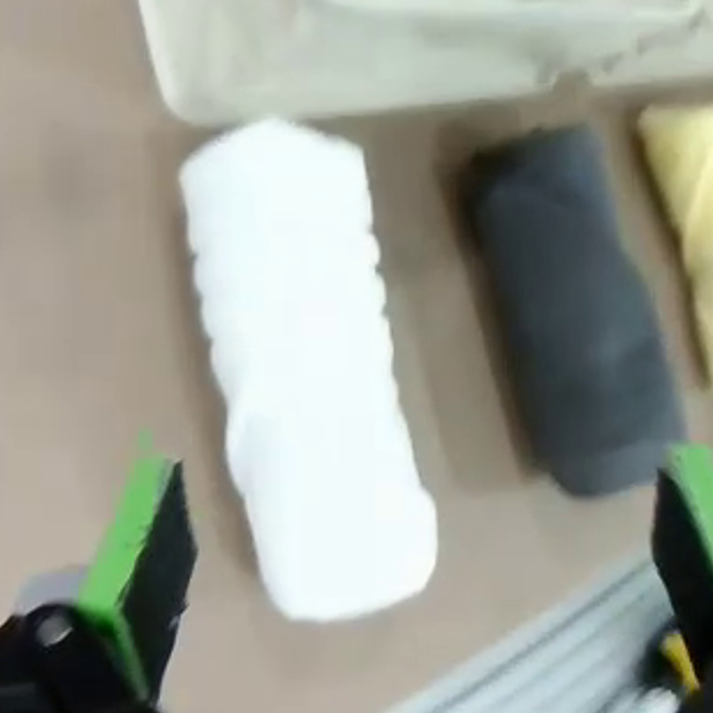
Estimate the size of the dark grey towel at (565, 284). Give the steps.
Physical span ≈ 20.2 cm
Edge pixels: (524, 137), (622, 489)
Span in pixels = sqrt((622 - 524)^2 + (489 - 137)^2) = 365 px
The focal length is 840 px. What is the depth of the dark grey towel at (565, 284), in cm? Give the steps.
Depth = focal length * physical span / span in pixels = 840 * 20.2 / 365 = 46.5 cm
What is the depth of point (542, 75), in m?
0.546
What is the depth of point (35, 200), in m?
0.351
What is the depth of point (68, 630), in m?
0.089
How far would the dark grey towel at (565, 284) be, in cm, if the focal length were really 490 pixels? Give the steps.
Depth = focal length * physical span / span in pixels = 490 * 20.2 / 365 = 27.1 cm
